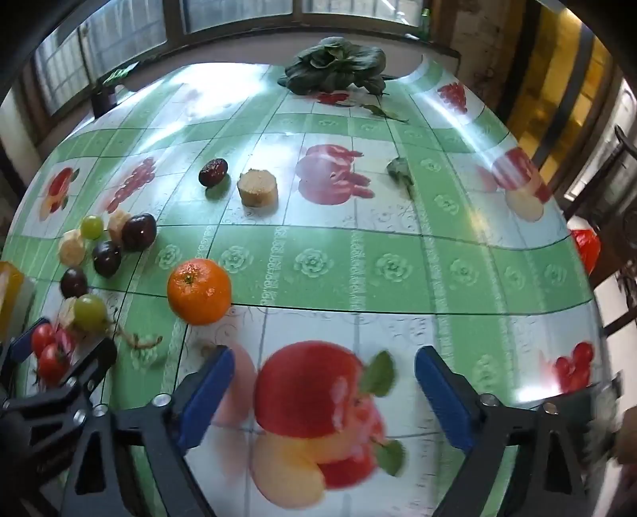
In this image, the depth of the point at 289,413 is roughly 11 centimetres.
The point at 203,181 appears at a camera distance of 17 centimetres.
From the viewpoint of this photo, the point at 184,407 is 6 centimetres away.
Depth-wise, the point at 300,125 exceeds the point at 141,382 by 13 centimetres.
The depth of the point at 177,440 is 5 centimetres.
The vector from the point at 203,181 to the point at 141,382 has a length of 16 centimetres.
